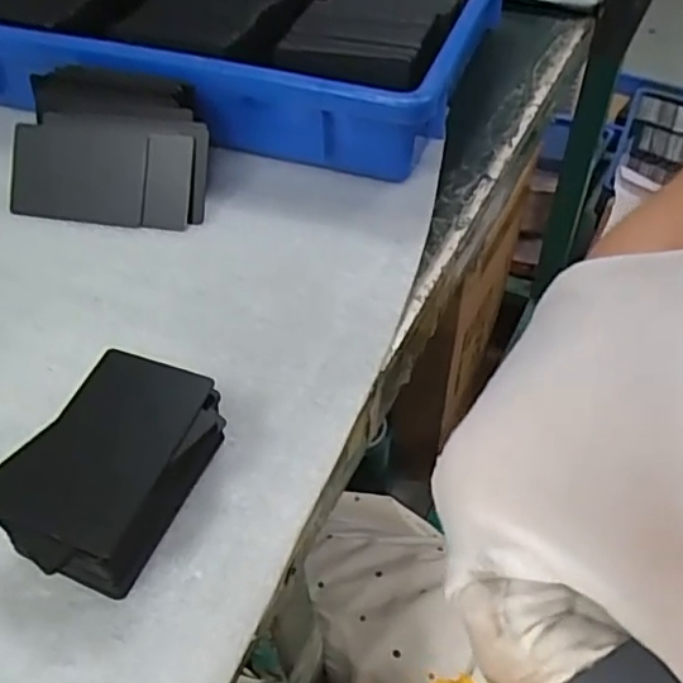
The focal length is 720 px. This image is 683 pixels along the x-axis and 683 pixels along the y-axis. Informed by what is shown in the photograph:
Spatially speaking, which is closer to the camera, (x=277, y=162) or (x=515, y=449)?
(x=515, y=449)

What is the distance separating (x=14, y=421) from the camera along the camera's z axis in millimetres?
337

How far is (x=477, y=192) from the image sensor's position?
1.452ft

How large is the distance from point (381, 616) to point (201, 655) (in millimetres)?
214

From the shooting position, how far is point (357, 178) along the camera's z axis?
1.464 feet

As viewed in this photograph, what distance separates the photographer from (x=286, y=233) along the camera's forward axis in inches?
16.34

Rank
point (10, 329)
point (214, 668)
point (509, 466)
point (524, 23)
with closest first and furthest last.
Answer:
point (509, 466), point (214, 668), point (10, 329), point (524, 23)

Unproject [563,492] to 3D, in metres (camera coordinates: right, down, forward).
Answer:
(0.044, 0.030, 0.141)

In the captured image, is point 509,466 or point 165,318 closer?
point 509,466

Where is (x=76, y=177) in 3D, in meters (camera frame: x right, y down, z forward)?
(-0.156, -0.096, 0.428)

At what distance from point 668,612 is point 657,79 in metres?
1.83

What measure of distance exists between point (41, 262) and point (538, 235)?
904mm

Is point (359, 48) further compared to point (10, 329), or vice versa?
point (359, 48)

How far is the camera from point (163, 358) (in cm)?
36.0

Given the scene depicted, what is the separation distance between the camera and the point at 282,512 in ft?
0.99

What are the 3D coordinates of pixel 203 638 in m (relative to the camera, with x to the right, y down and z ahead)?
(-0.053, 0.113, 0.267)

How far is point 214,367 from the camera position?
35.4cm

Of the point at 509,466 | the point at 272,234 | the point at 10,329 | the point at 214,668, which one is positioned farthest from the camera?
the point at 272,234

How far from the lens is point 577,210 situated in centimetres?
114.7

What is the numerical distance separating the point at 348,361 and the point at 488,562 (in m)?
0.22

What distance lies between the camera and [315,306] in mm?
378

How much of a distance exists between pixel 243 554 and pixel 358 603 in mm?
199

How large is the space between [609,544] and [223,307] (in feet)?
0.91
